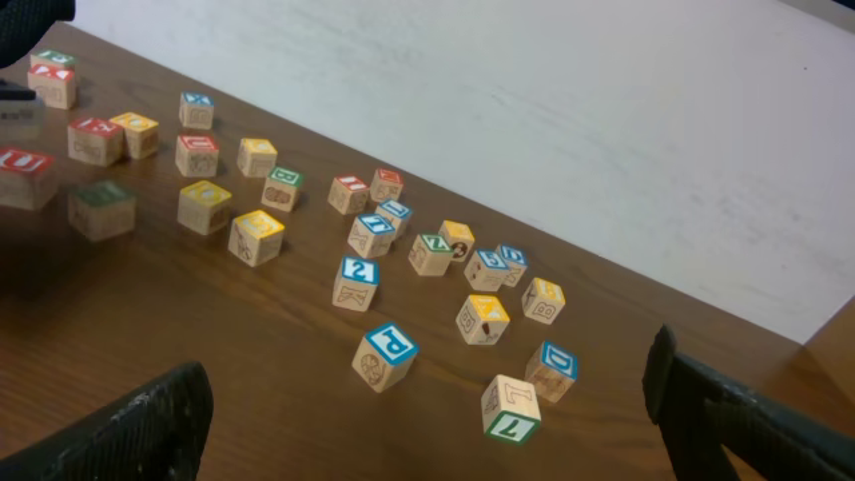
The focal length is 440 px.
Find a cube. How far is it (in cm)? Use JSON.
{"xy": [388, 352], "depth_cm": 28.9}
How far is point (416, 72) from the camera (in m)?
0.56
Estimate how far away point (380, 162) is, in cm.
61.5
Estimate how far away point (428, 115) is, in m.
0.58
